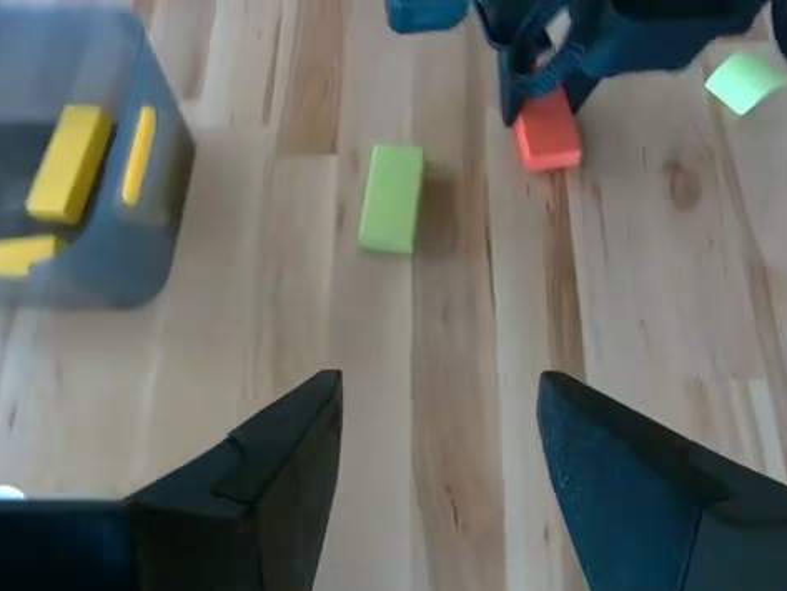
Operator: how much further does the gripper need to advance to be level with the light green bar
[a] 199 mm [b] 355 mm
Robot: a
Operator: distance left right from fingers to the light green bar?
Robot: 14 mm left
